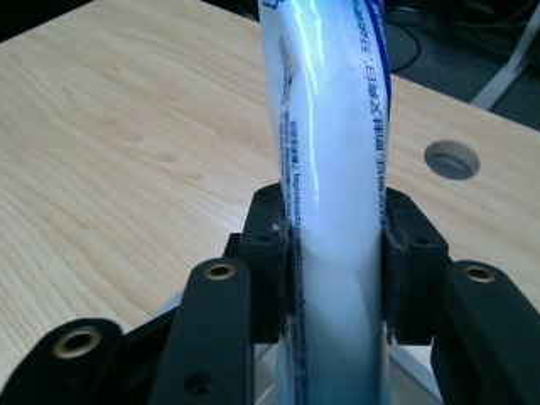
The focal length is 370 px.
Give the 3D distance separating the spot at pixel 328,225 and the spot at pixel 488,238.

24.9 cm

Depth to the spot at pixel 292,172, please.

8.8 cm

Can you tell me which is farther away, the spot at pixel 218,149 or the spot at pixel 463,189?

the spot at pixel 218,149

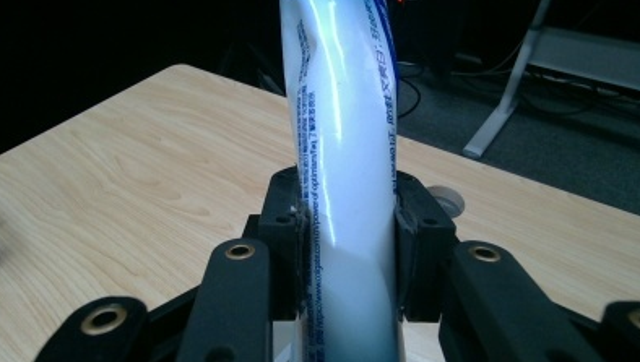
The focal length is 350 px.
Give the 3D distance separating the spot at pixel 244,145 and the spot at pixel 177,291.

21.6 cm

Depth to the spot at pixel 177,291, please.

32.1 cm

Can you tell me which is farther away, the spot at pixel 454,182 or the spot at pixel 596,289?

the spot at pixel 454,182

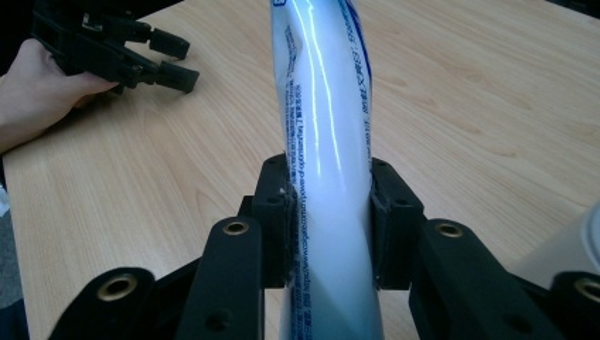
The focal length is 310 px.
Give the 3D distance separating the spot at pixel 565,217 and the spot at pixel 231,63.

33.9 cm

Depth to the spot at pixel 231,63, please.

35.4 cm

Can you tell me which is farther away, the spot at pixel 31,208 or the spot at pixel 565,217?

the spot at pixel 31,208

